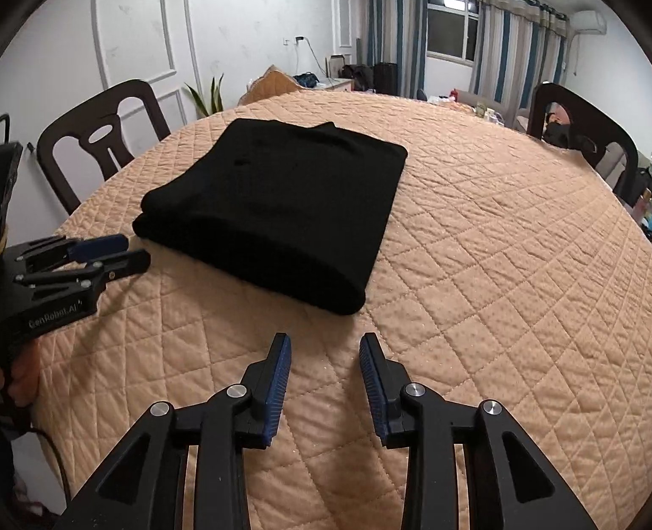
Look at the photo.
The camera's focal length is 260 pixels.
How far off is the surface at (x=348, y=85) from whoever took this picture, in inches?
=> That's 97.3 in.
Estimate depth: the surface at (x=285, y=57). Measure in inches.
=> Maybe 72.9 in.
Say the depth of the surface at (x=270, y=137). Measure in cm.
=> 23.0 cm.
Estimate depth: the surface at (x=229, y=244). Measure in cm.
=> I'd estimate 14.6 cm.
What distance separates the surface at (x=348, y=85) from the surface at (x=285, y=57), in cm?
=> It's about 89.2 cm.
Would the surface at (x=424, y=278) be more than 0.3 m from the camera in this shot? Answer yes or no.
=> no
